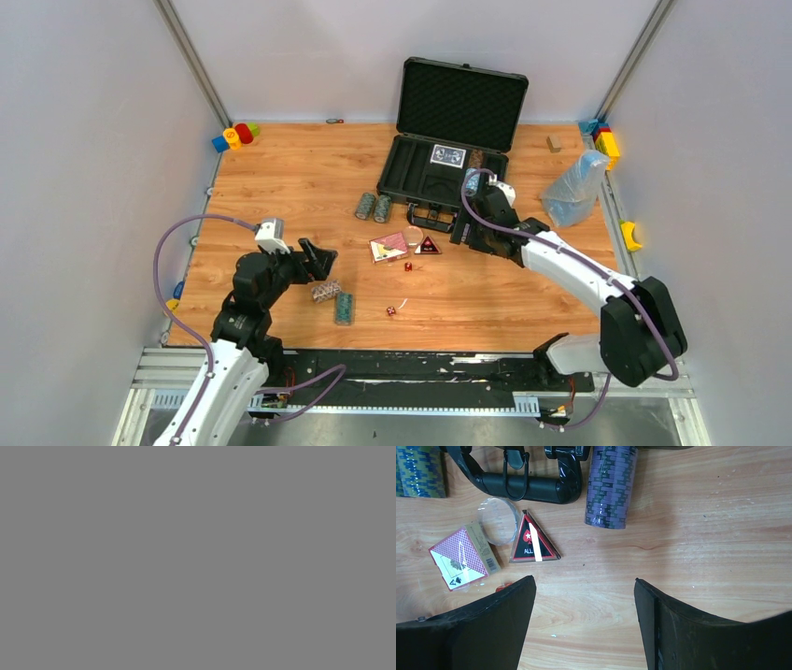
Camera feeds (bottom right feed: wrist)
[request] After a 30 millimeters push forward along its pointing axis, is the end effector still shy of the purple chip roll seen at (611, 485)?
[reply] yes
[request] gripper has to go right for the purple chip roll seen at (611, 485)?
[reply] yes
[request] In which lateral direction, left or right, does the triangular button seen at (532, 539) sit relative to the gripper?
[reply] left
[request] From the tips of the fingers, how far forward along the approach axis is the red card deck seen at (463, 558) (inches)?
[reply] 2.9 inches
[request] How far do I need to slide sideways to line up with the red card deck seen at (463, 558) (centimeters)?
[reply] left by 15.2 centimeters
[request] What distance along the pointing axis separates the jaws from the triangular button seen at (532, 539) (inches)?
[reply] 3.2 inches
